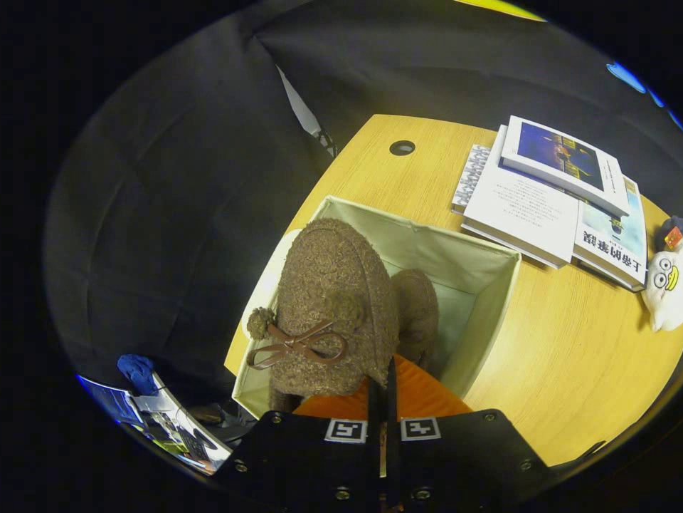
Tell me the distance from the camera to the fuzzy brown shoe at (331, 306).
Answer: Somewhere near 0.114 m.
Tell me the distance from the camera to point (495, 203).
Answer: Somewhere near 0.256 m.
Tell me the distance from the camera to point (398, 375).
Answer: Somewhere near 0.104 m.
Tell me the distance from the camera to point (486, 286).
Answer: Somewhere near 0.227 m.
